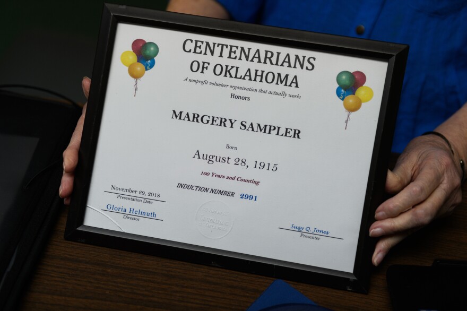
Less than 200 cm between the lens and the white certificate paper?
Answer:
Yes.
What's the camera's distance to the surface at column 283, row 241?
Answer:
About 68.5 cm.
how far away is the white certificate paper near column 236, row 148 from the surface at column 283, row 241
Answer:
About 10.5 cm.
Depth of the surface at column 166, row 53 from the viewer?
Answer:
About 69.0 cm.
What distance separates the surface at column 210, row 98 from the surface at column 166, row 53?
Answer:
About 6.4 cm.
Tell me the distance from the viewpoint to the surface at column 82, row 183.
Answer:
About 69.7 cm.
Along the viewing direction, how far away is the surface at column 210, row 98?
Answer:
About 68.8 cm.
